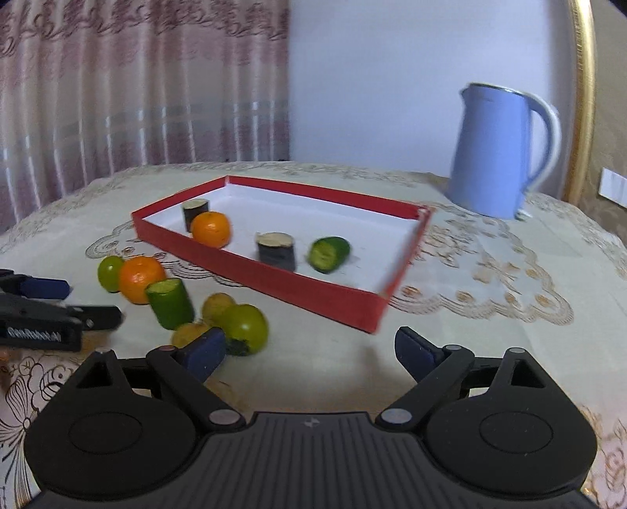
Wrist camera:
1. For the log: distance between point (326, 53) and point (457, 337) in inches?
50.2 inches
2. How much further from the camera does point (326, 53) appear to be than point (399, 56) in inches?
6.1 inches
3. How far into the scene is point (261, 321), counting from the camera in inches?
7.1 inches
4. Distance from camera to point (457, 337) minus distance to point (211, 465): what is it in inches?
6.2 inches
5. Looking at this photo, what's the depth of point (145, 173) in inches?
25.4 inches
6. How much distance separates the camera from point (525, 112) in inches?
13.3 inches
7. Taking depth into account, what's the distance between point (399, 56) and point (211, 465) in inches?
48.4 inches
